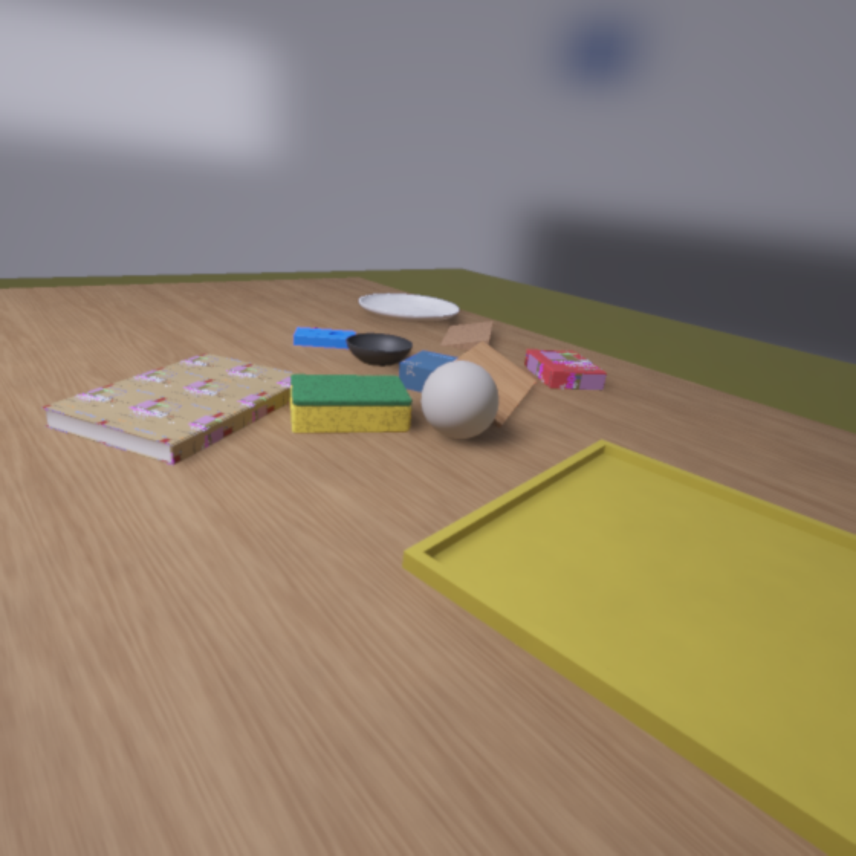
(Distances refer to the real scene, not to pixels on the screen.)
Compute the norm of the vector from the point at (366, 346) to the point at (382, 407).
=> 24 centimeters
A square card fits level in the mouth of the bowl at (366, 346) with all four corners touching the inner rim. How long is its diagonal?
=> 8 centimeters
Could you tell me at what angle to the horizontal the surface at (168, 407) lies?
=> 0°
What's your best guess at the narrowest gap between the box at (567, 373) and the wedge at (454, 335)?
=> 6 centimeters
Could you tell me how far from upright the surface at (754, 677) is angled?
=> 90°
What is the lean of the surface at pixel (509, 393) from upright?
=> 64°
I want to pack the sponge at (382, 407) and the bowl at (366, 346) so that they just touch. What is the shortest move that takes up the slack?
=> 10 centimeters
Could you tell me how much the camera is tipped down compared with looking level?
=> 23°
